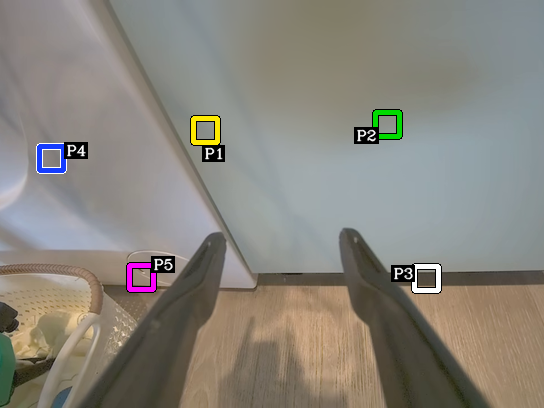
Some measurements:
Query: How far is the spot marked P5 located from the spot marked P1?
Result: 31.7 cm.
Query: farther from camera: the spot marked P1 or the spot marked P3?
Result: The spot marked P3.
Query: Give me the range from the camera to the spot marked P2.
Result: 17.4 cm.
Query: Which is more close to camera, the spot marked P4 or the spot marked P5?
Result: The spot marked P4.
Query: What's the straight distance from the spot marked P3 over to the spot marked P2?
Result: 31.1 cm.
